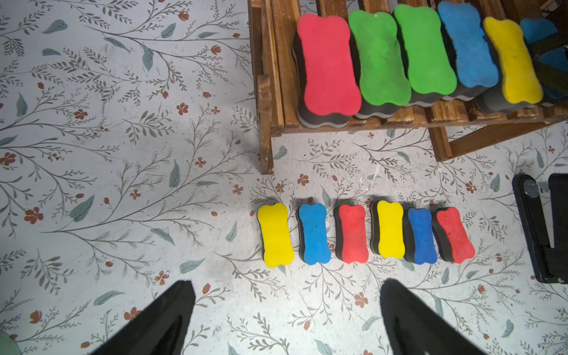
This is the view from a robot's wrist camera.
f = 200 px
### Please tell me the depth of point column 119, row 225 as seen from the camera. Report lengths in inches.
9.6

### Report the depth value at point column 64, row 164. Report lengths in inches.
9.8

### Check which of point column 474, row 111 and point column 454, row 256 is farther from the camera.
point column 454, row 256

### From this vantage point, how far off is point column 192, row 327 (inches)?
9.2

